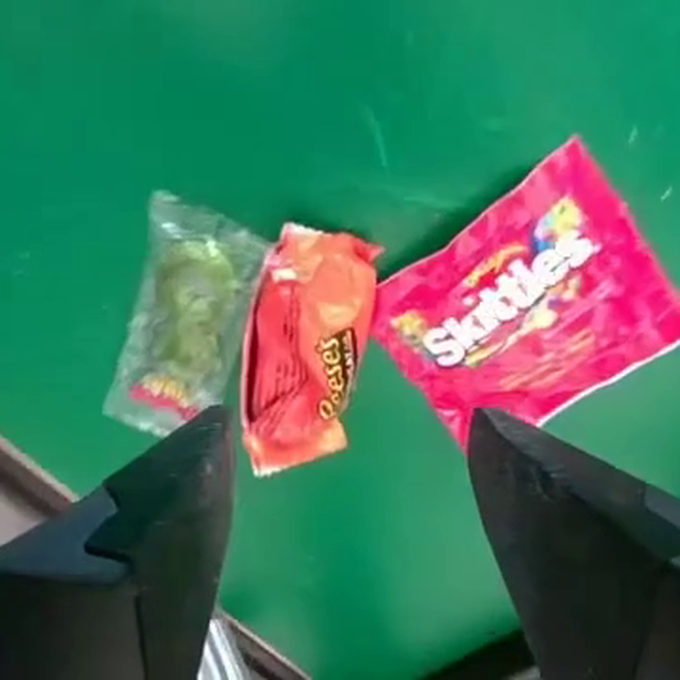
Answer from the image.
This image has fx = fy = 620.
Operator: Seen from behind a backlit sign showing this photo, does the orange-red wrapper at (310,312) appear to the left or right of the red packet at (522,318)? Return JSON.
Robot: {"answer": "right"}
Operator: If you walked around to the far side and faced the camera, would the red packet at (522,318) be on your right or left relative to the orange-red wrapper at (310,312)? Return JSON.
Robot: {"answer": "left"}
